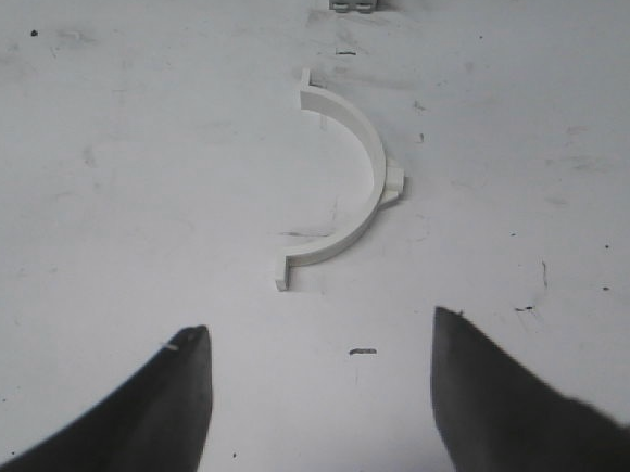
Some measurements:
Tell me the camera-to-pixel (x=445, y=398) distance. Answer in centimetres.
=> Maybe 10.9 centimeters.
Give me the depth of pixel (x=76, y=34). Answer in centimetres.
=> I'd say 39.8 centimeters.
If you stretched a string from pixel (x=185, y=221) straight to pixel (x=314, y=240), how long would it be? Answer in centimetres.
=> roughly 8.3 centimeters
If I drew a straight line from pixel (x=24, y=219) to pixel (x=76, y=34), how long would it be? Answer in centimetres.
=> My estimate is 15.2 centimeters.
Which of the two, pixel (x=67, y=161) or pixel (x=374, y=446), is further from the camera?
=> Pixel (x=67, y=161) is the more distant one.
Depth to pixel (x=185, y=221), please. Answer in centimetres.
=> Roughly 34.0 centimeters.
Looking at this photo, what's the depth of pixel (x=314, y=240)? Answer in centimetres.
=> Its depth is about 33.5 centimeters.
